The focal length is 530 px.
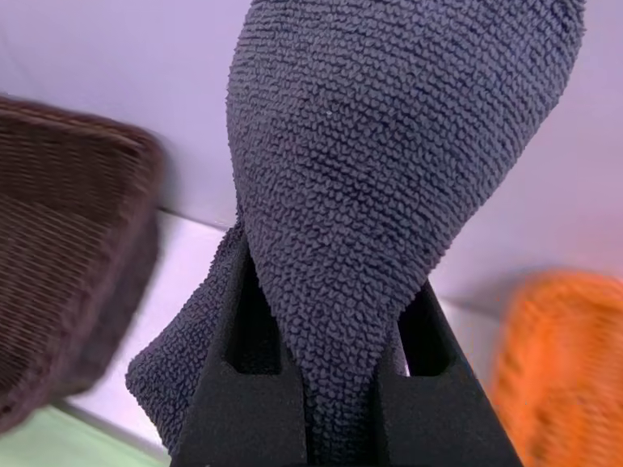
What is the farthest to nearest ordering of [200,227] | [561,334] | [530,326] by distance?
[200,227] > [561,334] > [530,326]

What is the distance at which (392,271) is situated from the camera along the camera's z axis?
7.9 centimetres

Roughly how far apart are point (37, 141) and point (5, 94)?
4.1 centimetres

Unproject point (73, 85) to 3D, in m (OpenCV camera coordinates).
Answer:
(-0.150, -0.093, 0.318)

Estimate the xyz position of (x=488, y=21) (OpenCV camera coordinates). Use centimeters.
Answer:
(2.4, -2.8, 7.2)

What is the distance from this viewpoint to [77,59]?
0.294 m

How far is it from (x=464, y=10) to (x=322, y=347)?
0.051 m

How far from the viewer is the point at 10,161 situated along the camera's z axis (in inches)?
15.57

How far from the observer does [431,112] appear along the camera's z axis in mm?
74

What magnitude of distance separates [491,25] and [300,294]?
0.046m

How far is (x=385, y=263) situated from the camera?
0.078 m

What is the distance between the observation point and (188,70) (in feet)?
0.877

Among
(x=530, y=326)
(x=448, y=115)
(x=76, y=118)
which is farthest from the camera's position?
(x=76, y=118)

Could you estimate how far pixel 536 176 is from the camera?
0.791 ft

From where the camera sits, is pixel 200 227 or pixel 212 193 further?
pixel 200 227

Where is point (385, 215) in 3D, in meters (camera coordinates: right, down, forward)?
(0.011, -0.003, 0.077)

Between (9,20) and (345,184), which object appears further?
(9,20)

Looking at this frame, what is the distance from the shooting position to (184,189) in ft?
1.260

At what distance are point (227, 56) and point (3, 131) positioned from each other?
0.716 ft

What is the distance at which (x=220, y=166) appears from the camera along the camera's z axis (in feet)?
1.099

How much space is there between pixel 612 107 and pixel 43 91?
32.4cm

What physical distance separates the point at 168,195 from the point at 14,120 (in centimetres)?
12.0

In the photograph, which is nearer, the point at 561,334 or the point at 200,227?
the point at 561,334
